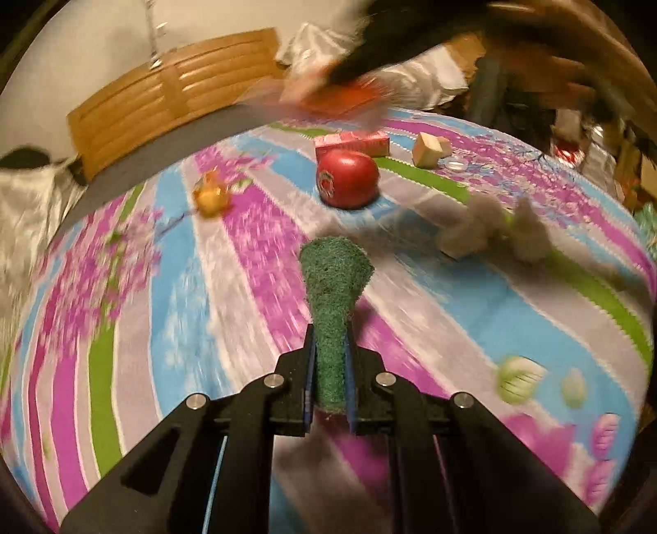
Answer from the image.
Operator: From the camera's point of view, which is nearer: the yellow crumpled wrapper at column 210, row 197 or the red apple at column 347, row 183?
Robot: The red apple.
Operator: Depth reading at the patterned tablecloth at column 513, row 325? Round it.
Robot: Around 16cm.
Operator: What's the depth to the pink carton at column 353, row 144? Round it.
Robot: Around 39cm.
